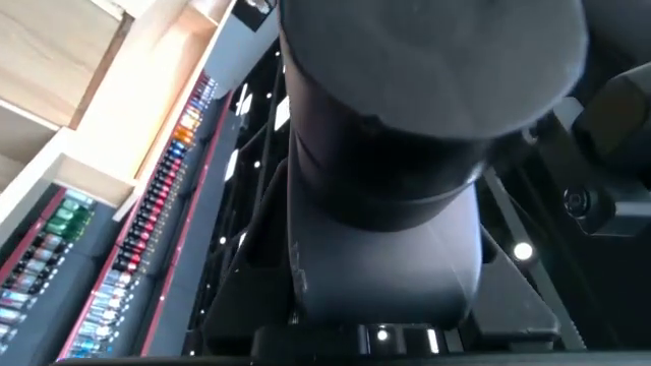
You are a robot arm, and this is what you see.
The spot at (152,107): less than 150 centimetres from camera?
Yes

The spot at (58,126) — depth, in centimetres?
71.0

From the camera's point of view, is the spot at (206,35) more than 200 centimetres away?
No

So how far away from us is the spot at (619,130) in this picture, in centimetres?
17.1

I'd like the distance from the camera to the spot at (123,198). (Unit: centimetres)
92.0

